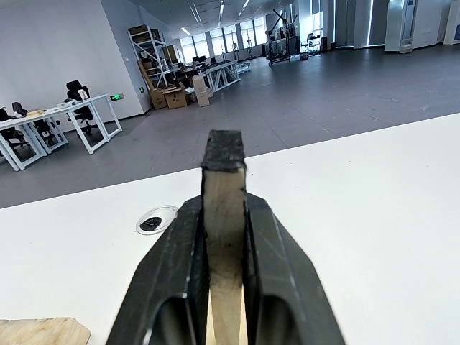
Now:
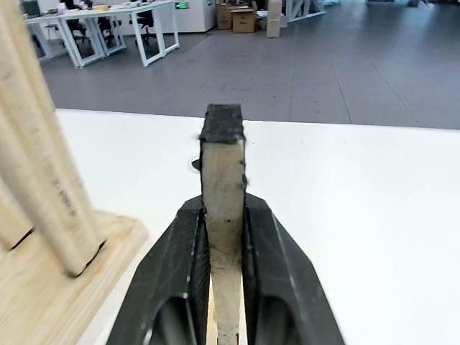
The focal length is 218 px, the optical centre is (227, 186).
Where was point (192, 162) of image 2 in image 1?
[141, 225]
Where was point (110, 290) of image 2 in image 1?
out of view
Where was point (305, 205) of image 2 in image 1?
hidden
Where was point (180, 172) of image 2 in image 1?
[127, 241]
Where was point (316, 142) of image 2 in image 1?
[263, 170]
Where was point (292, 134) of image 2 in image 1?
hidden
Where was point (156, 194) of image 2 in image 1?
[99, 276]
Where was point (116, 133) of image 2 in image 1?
[48, 221]
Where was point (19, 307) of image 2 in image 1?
out of view
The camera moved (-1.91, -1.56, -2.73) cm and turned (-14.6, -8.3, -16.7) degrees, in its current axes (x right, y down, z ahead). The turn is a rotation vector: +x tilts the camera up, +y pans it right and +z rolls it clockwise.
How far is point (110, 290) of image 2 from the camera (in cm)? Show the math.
Same point in image 1: out of view, so can't triangulate
Estimated depth ≈ 19.3 cm
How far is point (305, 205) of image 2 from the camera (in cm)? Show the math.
Same point in image 1: hidden, so can't triangulate
Estimated depth ≈ 25.7 cm
